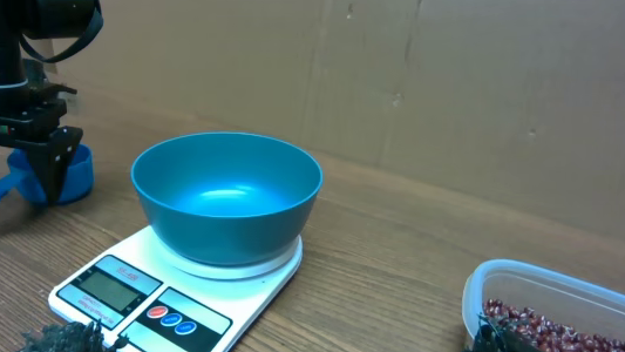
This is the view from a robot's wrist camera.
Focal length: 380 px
If the camera pans left, does the display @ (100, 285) leave the frame later or earlier than whatever is at the centre right now?
later
Which way should a virtual pan shift the view, left or right, so that the display drifts toward the centre?
left
